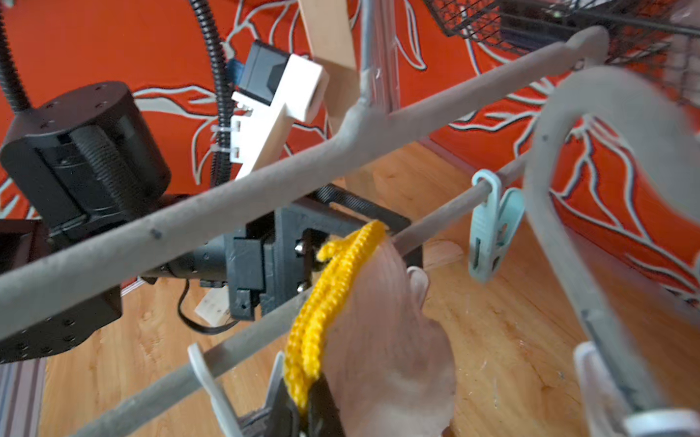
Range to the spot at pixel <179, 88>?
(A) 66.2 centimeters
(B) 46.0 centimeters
(B)
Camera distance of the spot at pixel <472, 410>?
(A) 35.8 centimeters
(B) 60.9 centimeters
(A)
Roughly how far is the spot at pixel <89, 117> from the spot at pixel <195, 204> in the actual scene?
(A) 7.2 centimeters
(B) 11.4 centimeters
(B)
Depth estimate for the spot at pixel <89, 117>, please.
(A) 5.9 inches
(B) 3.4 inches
(A)
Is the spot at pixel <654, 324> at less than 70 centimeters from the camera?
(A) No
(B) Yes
(B)
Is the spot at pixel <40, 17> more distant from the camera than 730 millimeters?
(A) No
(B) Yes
(A)
